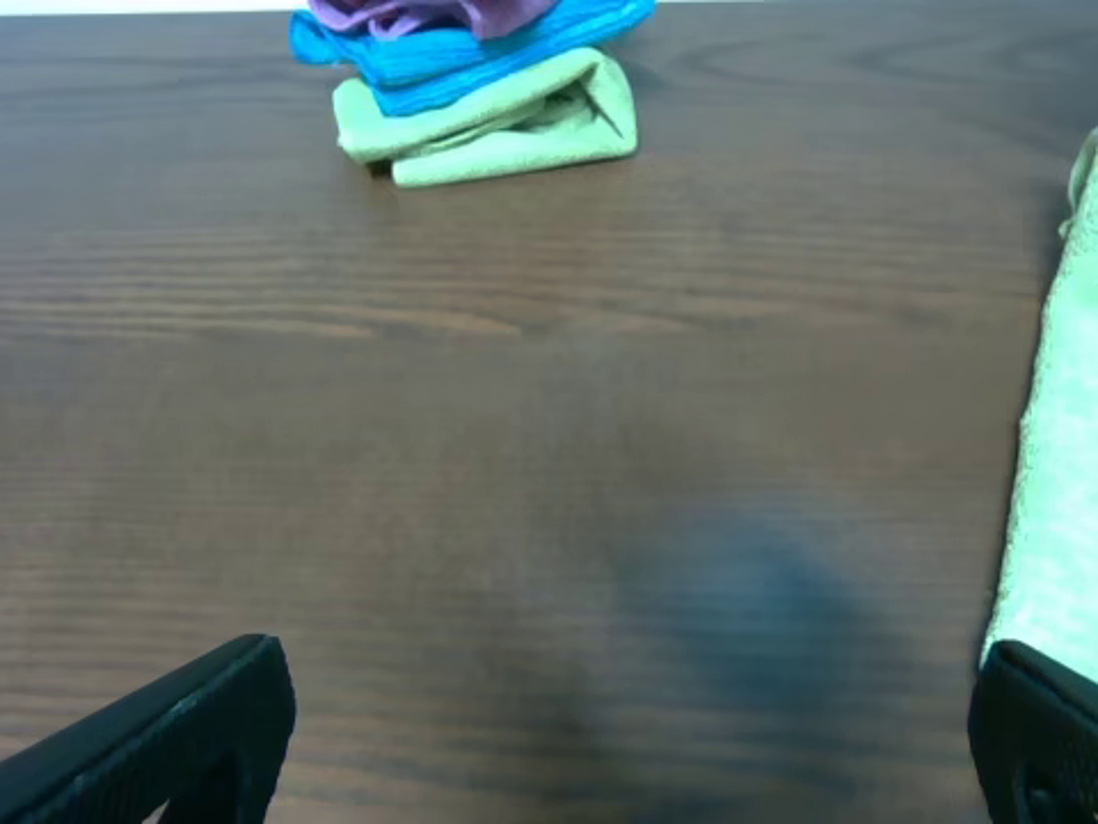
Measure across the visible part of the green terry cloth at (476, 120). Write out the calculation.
Physical span ~ 15.1 cm
Endpoints: (338, 140), (633, 99)
Span in pixels = sqrt((633 - 338)**2 + (140 - 99)**2) = 298 px
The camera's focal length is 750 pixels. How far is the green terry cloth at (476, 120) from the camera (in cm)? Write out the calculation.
Depth = focal length * physical span / span in pixels = 750 * 15.1 / 298 = 38.0 cm
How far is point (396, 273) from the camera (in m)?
0.34
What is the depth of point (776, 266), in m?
0.34
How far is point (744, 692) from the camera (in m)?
0.22
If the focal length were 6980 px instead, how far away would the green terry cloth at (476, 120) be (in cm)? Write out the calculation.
Depth = focal length * physical span / span in pixels = 6980 * 15.1 / 298 = 353.7 cm
